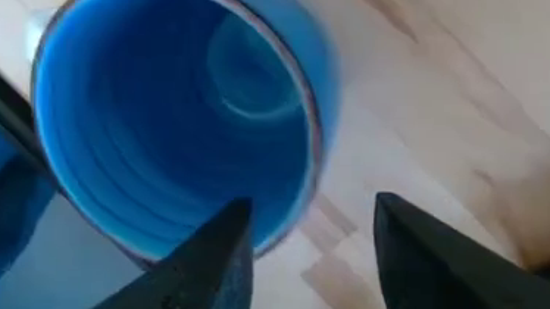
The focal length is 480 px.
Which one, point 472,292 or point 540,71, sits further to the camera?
point 540,71

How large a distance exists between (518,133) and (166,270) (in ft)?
0.573

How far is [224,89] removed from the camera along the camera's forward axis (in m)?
0.207

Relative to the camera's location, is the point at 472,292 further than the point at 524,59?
No

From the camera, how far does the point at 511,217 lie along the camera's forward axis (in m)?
0.212

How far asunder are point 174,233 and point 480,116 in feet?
0.449

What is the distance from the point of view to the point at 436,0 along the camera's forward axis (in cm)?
18.7

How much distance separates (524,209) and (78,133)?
18.3cm

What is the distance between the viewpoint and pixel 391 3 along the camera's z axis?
19.1cm

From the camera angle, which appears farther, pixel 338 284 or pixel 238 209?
pixel 338 284

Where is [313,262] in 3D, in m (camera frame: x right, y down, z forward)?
(0.020, 0.056, 0.250)

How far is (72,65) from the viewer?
0.415 feet

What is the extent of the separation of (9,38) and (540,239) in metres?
0.276

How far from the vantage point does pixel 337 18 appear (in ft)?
0.653

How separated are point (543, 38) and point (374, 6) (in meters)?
0.066

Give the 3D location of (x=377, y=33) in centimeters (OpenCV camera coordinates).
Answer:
(4.2, -5.0, 19.7)

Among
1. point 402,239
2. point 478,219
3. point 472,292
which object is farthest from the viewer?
point 478,219

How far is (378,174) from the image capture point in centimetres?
22.1

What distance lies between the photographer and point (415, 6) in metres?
0.189

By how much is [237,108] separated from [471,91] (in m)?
0.098

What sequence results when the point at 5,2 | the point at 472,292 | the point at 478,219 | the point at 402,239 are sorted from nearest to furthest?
the point at 472,292 < the point at 402,239 < the point at 478,219 < the point at 5,2

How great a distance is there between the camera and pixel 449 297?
0.072 metres

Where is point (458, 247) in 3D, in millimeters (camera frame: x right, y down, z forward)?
(30, 15, 78)
